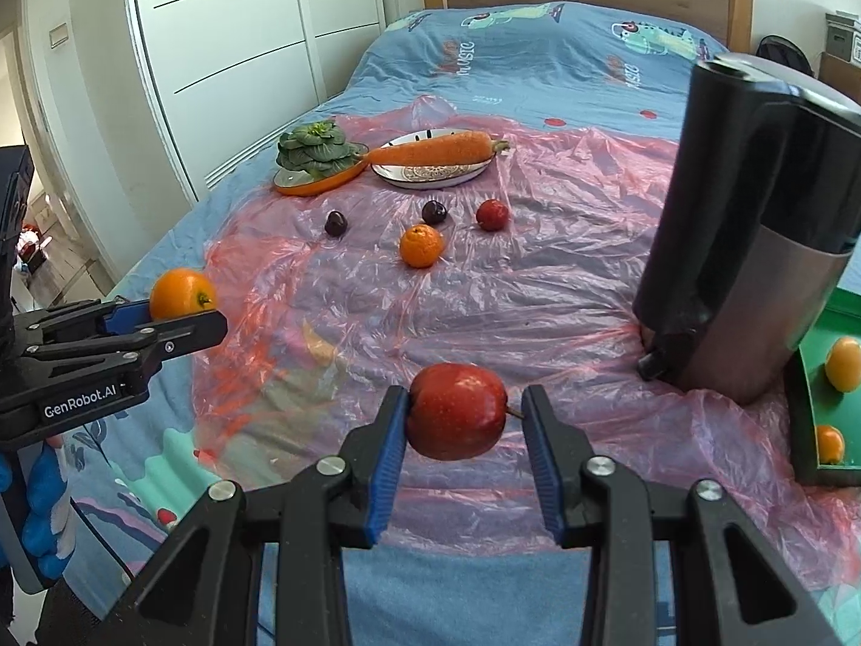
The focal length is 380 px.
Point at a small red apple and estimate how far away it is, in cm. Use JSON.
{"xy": [456, 418], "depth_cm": 9.8}
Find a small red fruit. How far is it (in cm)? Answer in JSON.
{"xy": [493, 215], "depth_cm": 39.3}
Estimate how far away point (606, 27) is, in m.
0.934
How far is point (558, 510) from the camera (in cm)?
6.5
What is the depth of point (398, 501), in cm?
21.2
